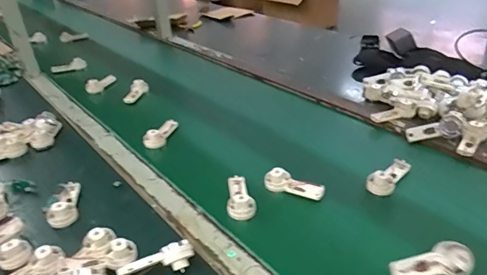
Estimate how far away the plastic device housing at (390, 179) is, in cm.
64.2
